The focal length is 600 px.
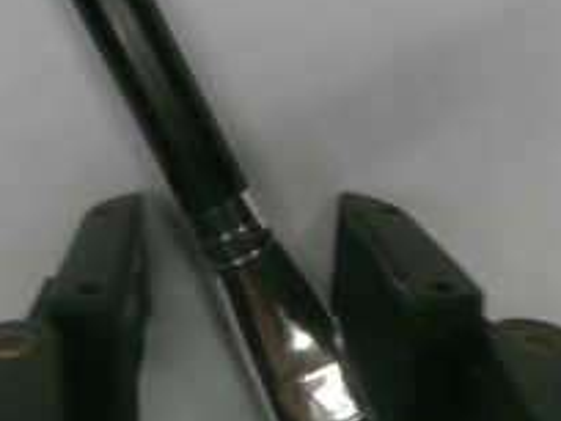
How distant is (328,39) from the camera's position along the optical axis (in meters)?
0.10

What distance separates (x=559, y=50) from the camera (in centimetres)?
11.2

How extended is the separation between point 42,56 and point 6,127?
0.55 inches

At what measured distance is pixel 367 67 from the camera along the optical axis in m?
0.11

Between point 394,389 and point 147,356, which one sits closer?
point 394,389

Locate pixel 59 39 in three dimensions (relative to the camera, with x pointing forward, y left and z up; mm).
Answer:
(97, 38, 29)

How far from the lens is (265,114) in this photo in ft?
0.35

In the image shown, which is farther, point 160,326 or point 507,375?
point 160,326

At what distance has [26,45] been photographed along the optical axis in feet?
0.32

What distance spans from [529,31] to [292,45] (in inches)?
1.62

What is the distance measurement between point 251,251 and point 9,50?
0.177 feet

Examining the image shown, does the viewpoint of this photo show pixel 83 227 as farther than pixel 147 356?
No

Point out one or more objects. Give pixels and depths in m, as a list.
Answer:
- flat brush [248, 290]: 0.099 m

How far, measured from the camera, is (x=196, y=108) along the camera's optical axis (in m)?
0.09

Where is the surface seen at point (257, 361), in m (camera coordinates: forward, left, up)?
(0.102, 0.004, -0.026)

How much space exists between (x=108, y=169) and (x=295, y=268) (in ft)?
0.12

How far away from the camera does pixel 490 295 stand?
0.385 ft

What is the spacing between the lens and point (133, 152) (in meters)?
0.10
